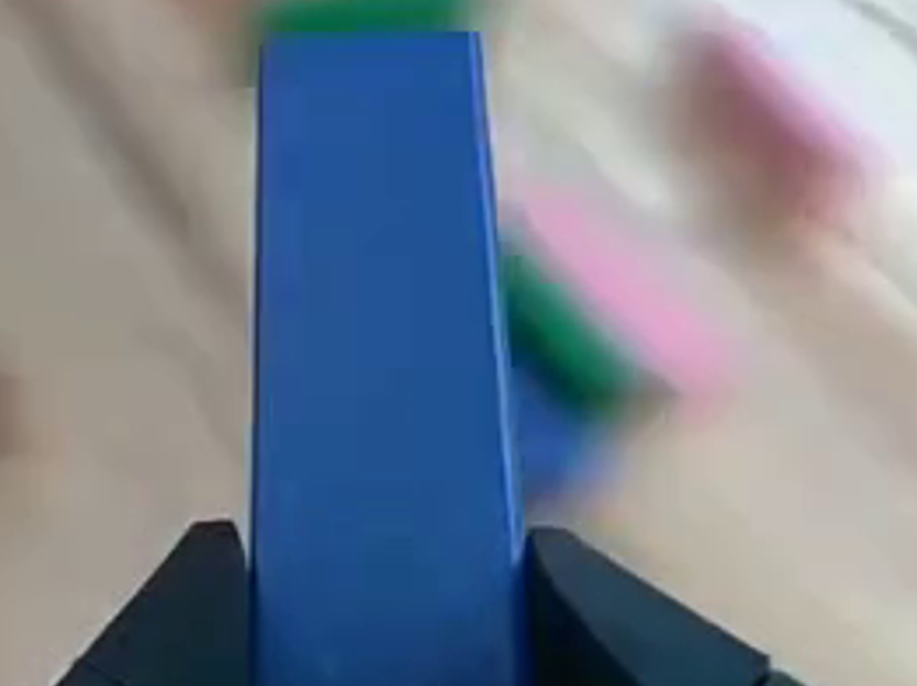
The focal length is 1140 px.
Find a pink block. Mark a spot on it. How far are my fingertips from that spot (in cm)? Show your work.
Where the fingertips would meet: pixel (436, 576), depth ~ 10.9 cm
Pink block: pixel (607, 271), depth ~ 29.4 cm
Forward = object depth - fingertip depth = 29.4 - 10.9 = 18.5 cm
Right of the fingertips ~ 6.2 cm
Down from the fingertips ~ -4.7 cm
Straight-line distance = sqrt(forward**2 + right**2 + down**2) = sqrt(18.5**2 + 6.2**2 + (-4.7)**2) = 20.1 cm
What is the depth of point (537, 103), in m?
0.363
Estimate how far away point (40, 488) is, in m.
0.267
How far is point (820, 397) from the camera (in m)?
0.295
